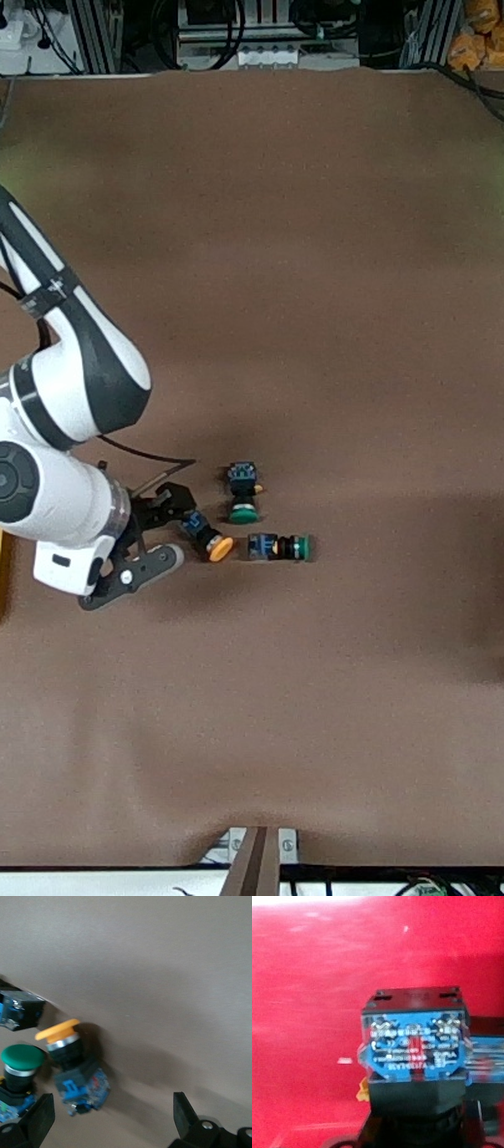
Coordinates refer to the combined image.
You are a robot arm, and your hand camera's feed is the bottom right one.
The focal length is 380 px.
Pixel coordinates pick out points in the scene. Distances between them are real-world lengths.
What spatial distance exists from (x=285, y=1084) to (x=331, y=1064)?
1.22 inches

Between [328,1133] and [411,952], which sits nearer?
[411,952]

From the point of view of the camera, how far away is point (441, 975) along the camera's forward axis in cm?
19.3

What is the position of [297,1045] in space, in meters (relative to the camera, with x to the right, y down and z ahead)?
(-0.044, 0.013, 0.223)

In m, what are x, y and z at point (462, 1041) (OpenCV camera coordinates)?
(0.028, 0.007, 0.122)

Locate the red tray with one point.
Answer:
(283, 952)

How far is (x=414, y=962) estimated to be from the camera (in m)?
0.193

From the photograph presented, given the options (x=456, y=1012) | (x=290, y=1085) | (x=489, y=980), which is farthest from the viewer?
(x=290, y=1085)

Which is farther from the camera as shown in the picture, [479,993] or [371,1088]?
[479,993]

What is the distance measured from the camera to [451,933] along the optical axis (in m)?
0.184

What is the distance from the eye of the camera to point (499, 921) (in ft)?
0.582

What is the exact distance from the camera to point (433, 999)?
0.435 ft

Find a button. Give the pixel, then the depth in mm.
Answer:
(412, 1043), 124 mm

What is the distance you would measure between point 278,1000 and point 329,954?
3.9 centimetres

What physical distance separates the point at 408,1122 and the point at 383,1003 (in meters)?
0.042

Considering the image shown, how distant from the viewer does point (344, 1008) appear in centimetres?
20.9

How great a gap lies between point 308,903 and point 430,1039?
0.107 m

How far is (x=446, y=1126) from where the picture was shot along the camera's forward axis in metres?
0.131

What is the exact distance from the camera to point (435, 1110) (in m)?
0.127
